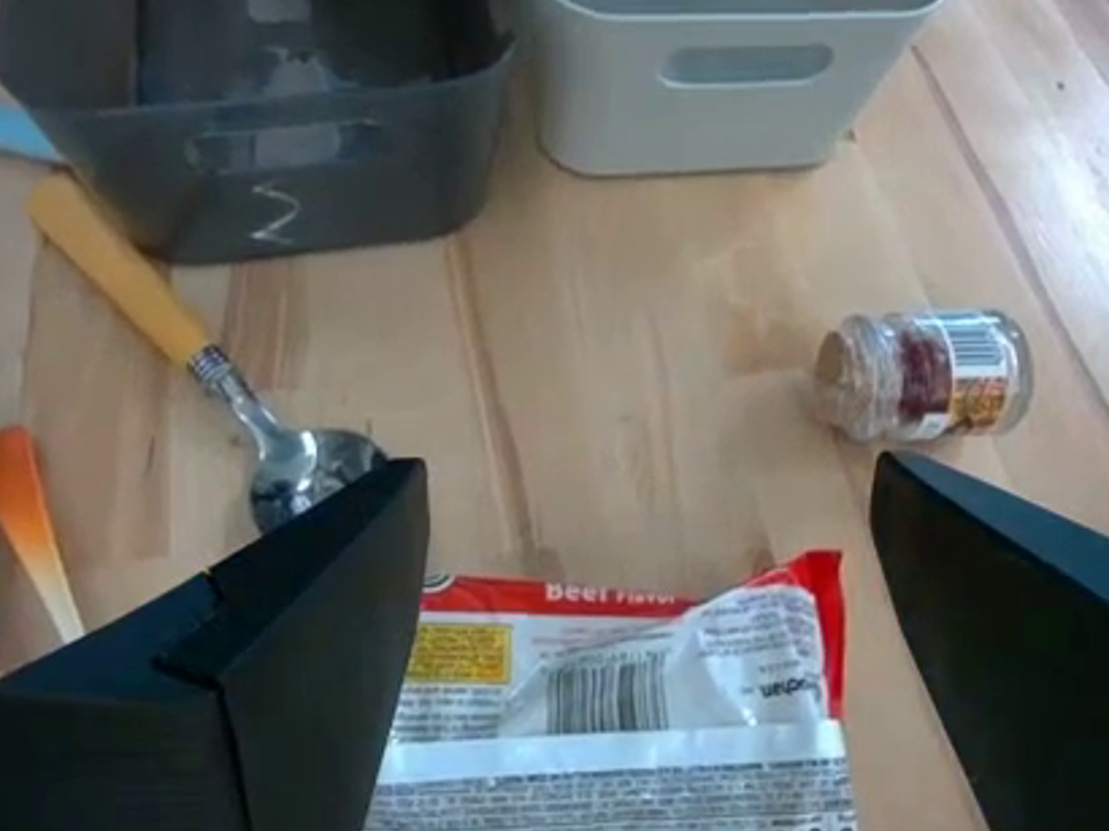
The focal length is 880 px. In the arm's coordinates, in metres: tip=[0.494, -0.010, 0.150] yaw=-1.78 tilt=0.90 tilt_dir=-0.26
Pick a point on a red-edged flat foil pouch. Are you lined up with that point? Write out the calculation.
Red-edged flat foil pouch: pixel (620, 669)
Going straight down, the gripper lands at: (601, 691)
Gap right in the image ~ 0.005 m
Gap up in the image ~ 0.005 m
Image right, in the arm's axes = (cos(yaw), sin(yaw)) = (cos(-1.78), sin(-1.78)) = (-0.208, -0.978)
Image up, in the arm's axes = (-sin(yaw), cos(yaw)) = (0.978, -0.208)
Move = gap right * image right + gap up * image up = 0.005 * (-0.208, -0.978) + 0.005 * (0.978, -0.208) = (0.004, -0.006) m
Target = tip + move = (0.494, -0.010) + (0.004, -0.006) = (0.498, -0.016) m
Distance to move = sqrt(0.004**2 + (-0.006)**2) = 0.007 m
Lined up (within 0.02 m)? 0.007 < 0.02, so yes
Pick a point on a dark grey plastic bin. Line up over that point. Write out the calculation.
Dark grey plastic bin: pixel (255, 60)
Going straight down, the gripper lands at: (601, 691)
Gap right in the image ~ -0.133 m
Gap up in the image ~ 0.236 m
Image right, in the arm's axes = (cos(yaw), sin(yaw)) = (cos(-1.78), sin(-1.78)) = (-0.208, -0.978)
Image up, in the arm's axes = (-sin(yaw), cos(yaw)) = (0.978, -0.208)
Move = gap right * image right + gap up * image up = -0.133 * (-0.208, -0.978) + 0.236 * (0.978, -0.208) = (0.258, 0.081) m
Target = tip + move = (0.494, -0.010) + (0.258, 0.081) = (0.752, 0.071) m
Distance to move = sqrt(0.258**2 + 0.081**2) = 0.270 m
Lined up to begin with (within 0.02 m)? 0.270 >= 0.02, so no
